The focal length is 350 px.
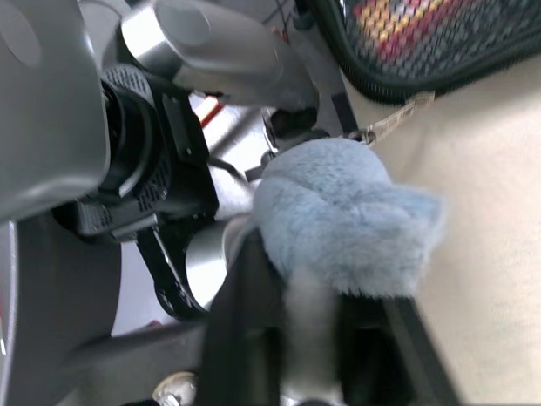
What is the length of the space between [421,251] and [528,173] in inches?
8.15

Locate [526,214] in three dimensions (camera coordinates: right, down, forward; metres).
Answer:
(0.159, 0.007, 0.214)

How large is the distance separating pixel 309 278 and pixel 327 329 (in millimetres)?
10

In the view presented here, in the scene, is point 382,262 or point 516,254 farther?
point 516,254

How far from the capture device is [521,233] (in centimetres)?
21.4

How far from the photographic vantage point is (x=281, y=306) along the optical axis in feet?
0.215

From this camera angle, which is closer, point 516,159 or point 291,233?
point 291,233

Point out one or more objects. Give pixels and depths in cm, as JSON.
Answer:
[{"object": "fluffy grey ball", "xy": [341, 218], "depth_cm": 6.3}]

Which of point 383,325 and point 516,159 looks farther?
point 516,159

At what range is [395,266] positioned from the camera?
0.059m

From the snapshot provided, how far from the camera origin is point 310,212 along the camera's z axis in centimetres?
6.7

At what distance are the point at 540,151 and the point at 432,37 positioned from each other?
97mm

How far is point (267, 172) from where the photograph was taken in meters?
0.090

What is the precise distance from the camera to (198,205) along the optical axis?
0.452 feet

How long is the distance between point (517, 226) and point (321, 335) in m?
0.207

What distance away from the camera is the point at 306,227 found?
0.215 ft

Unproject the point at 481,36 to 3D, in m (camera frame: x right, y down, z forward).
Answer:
(0.126, -0.100, 0.205)

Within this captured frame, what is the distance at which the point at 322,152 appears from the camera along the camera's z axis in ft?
0.266
